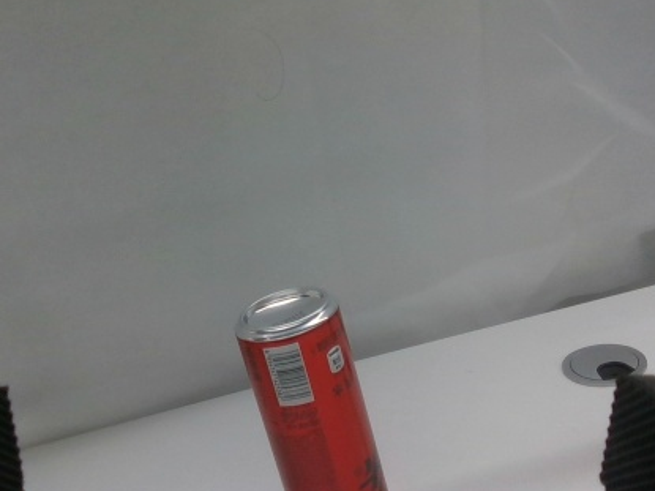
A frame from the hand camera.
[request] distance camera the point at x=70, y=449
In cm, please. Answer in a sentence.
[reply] From where the picture was taken, the point at x=70, y=449 is about 57.4cm away.
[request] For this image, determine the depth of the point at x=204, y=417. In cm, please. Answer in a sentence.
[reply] In this image, the depth of the point at x=204, y=417 is roughly 57.4cm.
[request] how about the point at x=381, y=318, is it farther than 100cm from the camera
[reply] nope
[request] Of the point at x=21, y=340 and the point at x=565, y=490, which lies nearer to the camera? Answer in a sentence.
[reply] The point at x=21, y=340 and the point at x=565, y=490 differ in depth, and the closer of them is the point at x=565, y=490.
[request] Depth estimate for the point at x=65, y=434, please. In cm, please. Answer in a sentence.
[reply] From the viewpoint of this photo, the point at x=65, y=434 is 60.5cm away.
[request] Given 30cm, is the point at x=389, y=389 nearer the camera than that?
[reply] nope
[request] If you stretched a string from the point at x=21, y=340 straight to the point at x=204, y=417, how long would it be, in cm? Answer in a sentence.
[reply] The direct distance between the point at x=21, y=340 and the point at x=204, y=417 works out to 16.5cm.
